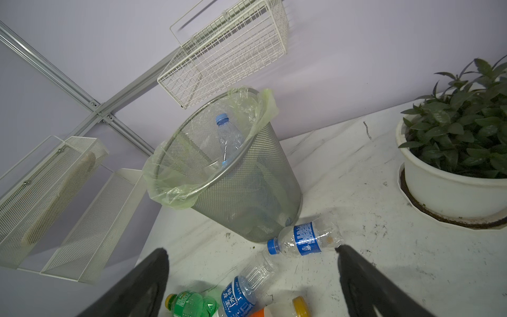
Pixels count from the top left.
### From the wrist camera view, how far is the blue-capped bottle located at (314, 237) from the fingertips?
309 mm

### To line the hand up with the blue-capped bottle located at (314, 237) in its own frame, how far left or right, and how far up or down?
right by 130 mm, down by 211 mm

